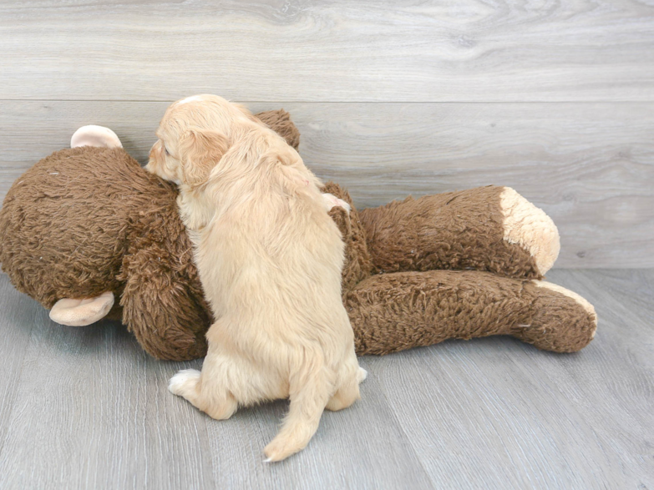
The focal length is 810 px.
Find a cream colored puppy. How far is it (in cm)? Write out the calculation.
Pixel: (258, 270)
Endpoints: (213, 95), (306, 443)
Apparent span = sqrt((306 - 213)^2 + (443 - 95)^2) = 360 px
Actual span: about 28.3 cm
Depth = focal length * actual span / apparent span = 810 * 28.3 / 360 = 63.7 cm
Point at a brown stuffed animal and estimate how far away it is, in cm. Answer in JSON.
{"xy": [385, 282], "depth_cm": 74.2}
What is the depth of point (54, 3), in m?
0.747
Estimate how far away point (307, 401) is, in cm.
59.9
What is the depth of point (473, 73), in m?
0.805
